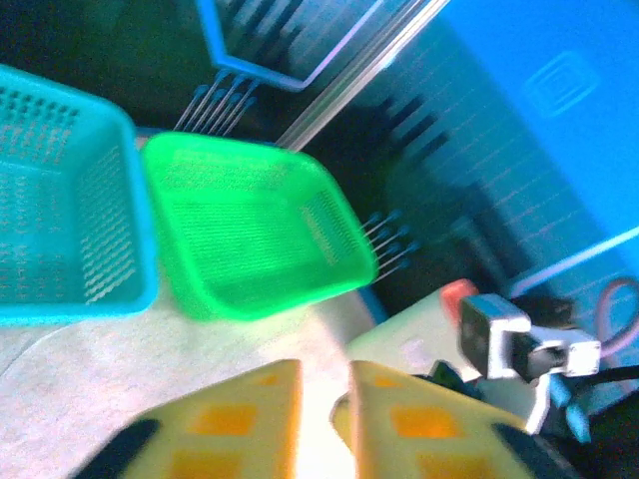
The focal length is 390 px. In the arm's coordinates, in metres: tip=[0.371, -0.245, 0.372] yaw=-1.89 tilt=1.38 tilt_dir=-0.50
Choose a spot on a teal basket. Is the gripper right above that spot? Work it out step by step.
Teal basket: pixel (78, 246)
Spot straight below the gripper: below the picture
Error right in the picture ≈ -0.065 m
Error up in the picture ≈ 0.259 m
Picture right, in the arm's axes = (cos(yaw), sin(yaw)) = (cos(-1.89), sin(-1.89)) = (-0.314, -0.949)
Picture up, in the arm's axes = (-sin(yaw), cos(yaw)) = (0.949, -0.314)
Move = error right * picture right + error up * picture up = -0.065 * (-0.314, -0.949) + 0.259 * (0.949, -0.314) = (0.266, -0.020) m
New position = tip + move = (0.371, -0.245) + (0.266, -0.020) = (0.637, -0.265) m
Length of the move = sqrt(0.266^2 + (-0.020)^2) = 0.267 m
Lined up (within 0.02 m)? 0.267 >= 0.02, so no
